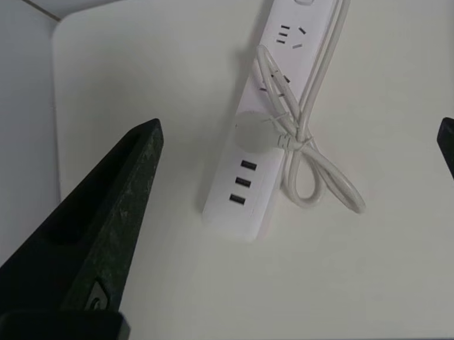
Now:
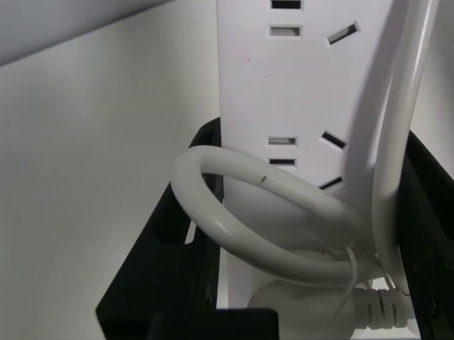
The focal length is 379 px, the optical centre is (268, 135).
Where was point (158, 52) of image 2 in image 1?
[233, 6]
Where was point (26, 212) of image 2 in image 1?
[109, 118]
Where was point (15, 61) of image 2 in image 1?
[121, 0]
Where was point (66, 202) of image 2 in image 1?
[141, 115]
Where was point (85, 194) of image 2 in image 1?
[156, 111]
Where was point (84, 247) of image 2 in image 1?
hidden
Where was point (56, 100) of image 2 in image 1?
[147, 34]
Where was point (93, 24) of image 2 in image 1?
out of view
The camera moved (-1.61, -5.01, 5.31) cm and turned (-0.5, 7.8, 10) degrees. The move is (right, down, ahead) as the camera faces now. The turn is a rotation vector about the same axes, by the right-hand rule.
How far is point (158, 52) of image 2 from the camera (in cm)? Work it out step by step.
Match in image 1: (233, 6)
Lens distortion: small
With the camera's turn undone = (233, 6) rotated by (0.5, -7.8, -10) degrees = (157, 12)
Parallax in y = 12 − 52 = -40 px
Pixels from centre = 12 − 135 = -123 px
Depth = (focal length × move down − pixels from centre × move ahead) / parallax = (379 × (-5.01) − (-123) × 5.31) / (-40) = (-1898.79 − (-653.13)) / (-40) = -1245.66 / (-40) = 31.1 cm
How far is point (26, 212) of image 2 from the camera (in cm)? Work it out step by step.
Match in image 1: (109, 118)
Lens distortion: small
With the camera's turn undone = (109, 118) rotated by (0.5, -7.8, -10) degrees = (44, 148)
Parallax in y = 148 − 212 = -64 px
Pixels from centre = 148 − 135 = 13 px
Depth = (focal length × move down − pixels from centre × move ahead) / parallax = (379 × (-5.01) − 13 × 5.31) / (-64) = (-1898.79 − 69.03) / (-64) = -1967.82 / (-64) = 30.7 cm
